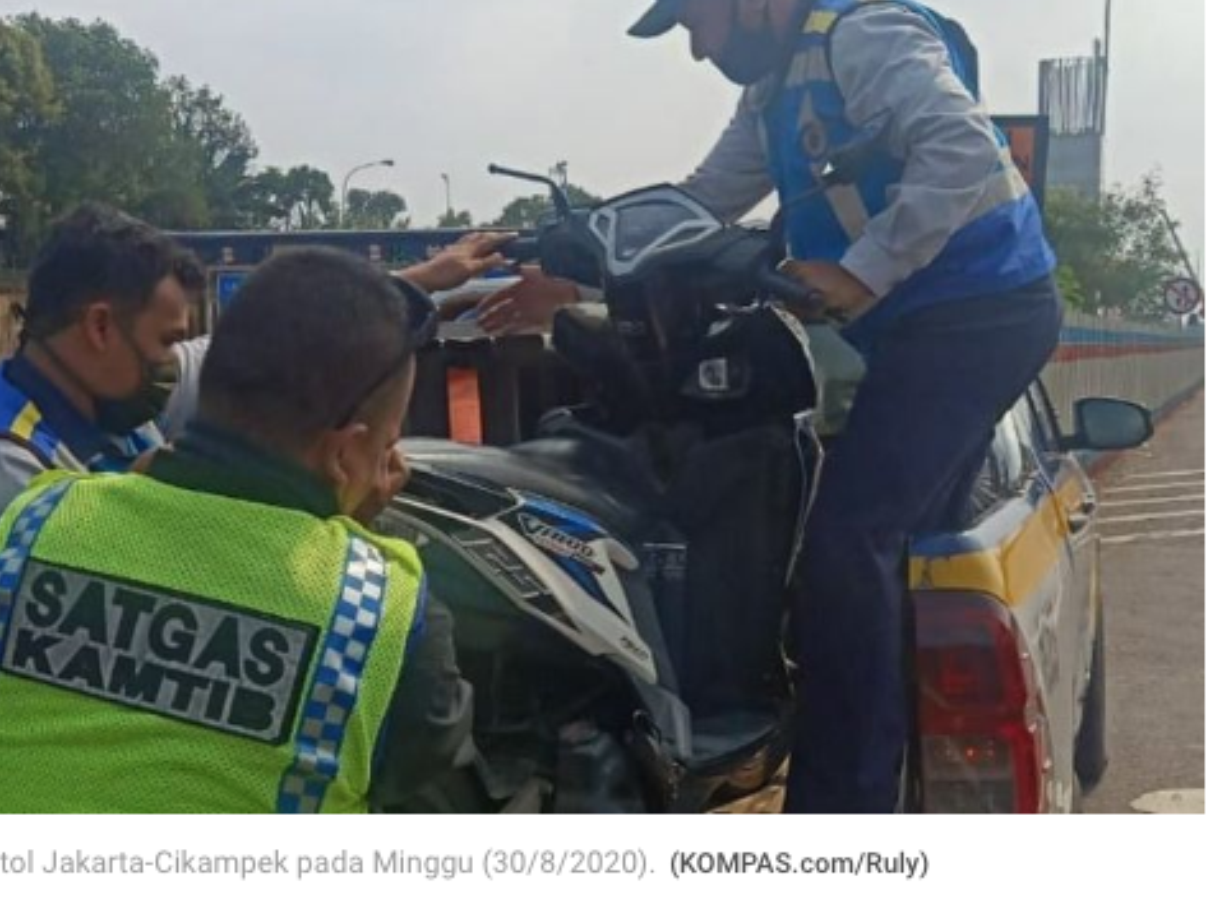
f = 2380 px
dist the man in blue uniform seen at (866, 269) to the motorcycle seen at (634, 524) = 0.5 meters.
